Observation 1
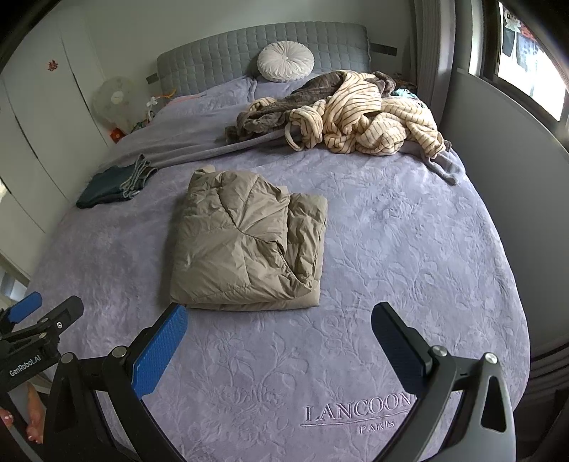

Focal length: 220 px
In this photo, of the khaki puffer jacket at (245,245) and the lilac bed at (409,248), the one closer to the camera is the khaki puffer jacket.
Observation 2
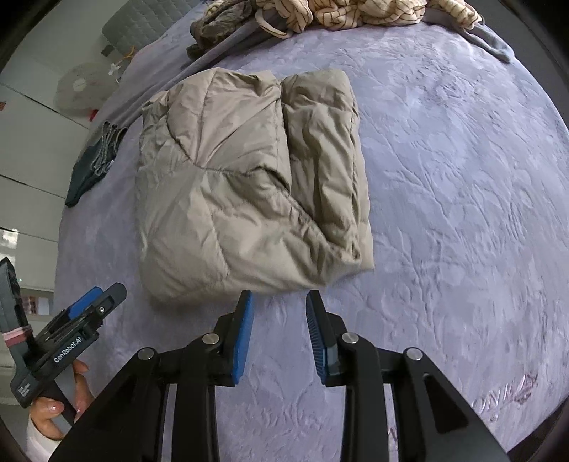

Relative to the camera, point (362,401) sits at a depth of 4.5 centimeters.
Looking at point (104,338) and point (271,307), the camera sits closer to point (271,307).
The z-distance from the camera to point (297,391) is 18.9 centimeters.
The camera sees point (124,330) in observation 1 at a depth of 36.2 centimeters.
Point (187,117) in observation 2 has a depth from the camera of 18.1 centimeters.
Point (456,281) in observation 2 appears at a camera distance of 15.5 centimeters.
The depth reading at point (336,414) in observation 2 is 16.7 centimeters.
